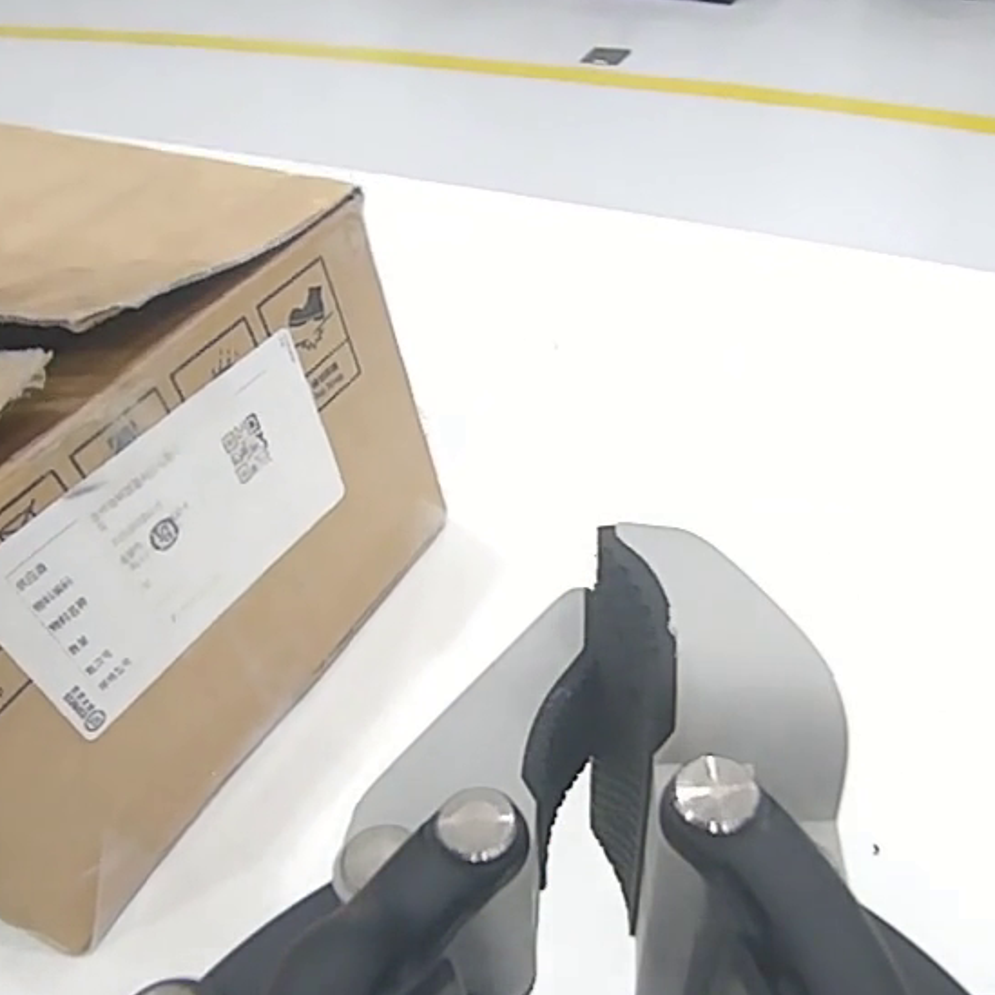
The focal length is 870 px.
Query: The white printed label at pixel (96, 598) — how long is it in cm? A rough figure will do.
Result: 13 cm
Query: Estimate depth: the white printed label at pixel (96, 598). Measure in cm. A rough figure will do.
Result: 26 cm
